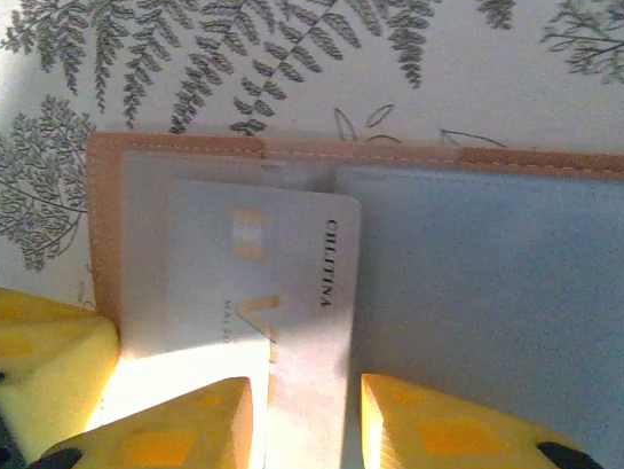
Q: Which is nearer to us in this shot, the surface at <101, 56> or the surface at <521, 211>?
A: the surface at <521, 211>
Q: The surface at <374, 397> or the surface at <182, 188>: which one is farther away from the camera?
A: the surface at <182, 188>
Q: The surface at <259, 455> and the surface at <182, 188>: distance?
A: 6.9 cm
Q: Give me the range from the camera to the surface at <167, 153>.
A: 11.8 cm
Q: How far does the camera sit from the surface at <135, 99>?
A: 12.5 cm
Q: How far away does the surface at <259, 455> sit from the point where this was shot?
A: 10.9 cm
